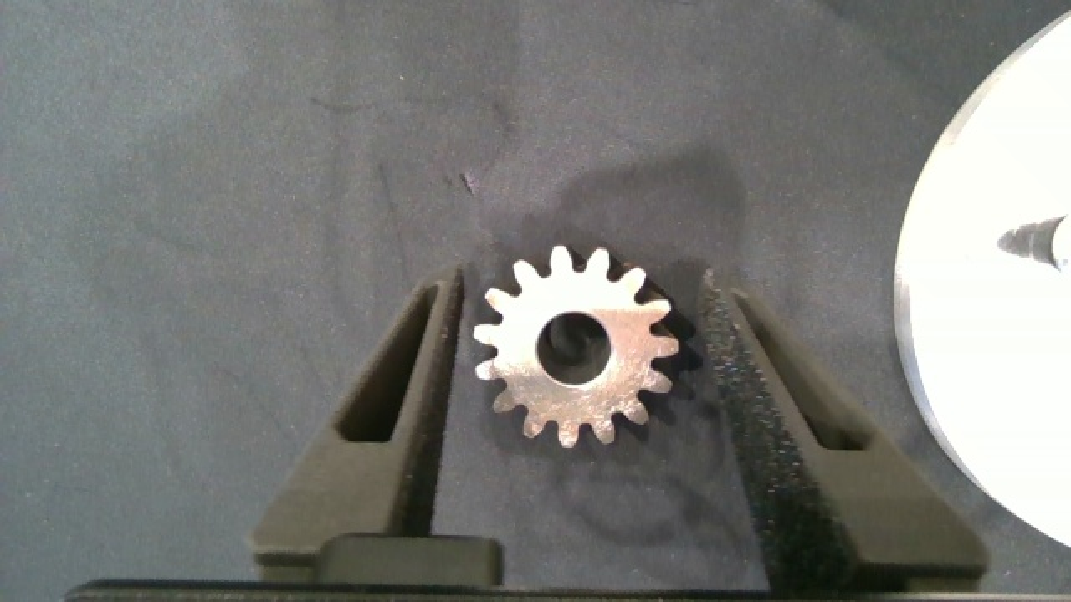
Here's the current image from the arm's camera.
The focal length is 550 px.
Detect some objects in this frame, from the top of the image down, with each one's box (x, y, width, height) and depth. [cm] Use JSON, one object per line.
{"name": "silver metal disc", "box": [895, 13, 176, 532], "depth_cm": 11.9}
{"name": "metal gear", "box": [474, 246, 205, 202], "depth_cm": 11.7}

